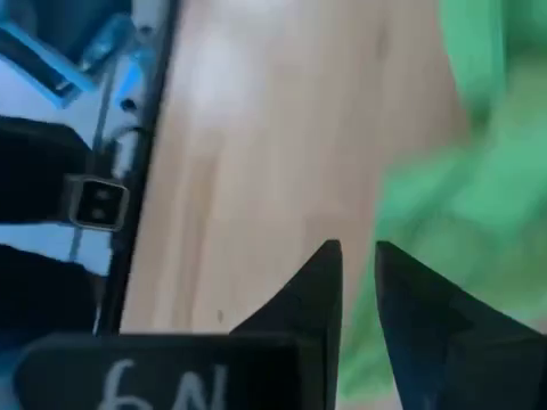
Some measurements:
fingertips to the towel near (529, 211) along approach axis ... 7 cm
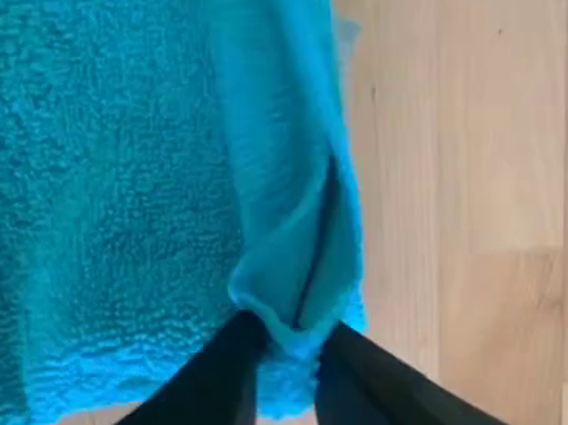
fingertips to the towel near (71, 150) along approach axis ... 4 cm
